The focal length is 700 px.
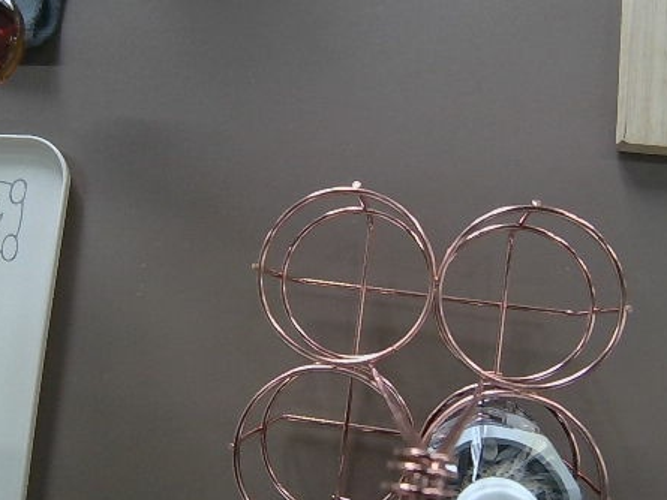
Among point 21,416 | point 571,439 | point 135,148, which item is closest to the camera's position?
point 571,439

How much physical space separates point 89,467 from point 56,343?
0.087 meters

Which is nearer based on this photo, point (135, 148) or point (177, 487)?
point (177, 487)

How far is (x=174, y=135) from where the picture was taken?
0.498m

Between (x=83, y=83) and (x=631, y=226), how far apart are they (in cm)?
39.6

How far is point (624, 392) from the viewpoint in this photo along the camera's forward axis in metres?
0.434

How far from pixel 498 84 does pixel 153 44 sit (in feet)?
0.820

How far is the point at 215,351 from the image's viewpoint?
46.4 centimetres

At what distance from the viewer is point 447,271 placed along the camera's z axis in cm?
46.1

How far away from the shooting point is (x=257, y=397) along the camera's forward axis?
452 millimetres

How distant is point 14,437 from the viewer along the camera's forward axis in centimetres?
46.2

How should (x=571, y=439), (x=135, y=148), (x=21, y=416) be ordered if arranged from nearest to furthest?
(x=571, y=439) < (x=21, y=416) < (x=135, y=148)

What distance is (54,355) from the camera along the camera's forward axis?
47.4 centimetres

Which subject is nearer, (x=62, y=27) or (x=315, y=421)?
(x=315, y=421)

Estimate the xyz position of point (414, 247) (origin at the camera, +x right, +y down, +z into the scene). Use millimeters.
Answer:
(54, -1, 466)

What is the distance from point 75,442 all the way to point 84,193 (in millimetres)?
172

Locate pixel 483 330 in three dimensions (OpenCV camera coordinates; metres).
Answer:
(0.097, 0.052, 0.450)

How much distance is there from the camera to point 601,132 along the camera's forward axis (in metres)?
0.469

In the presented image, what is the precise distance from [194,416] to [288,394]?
0.211ft

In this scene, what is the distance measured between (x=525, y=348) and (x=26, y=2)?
0.432 m

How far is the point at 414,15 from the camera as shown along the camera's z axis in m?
0.499

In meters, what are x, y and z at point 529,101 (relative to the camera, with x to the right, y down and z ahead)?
(0.133, -0.101, 0.478)

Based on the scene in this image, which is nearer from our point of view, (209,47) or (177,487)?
(177,487)
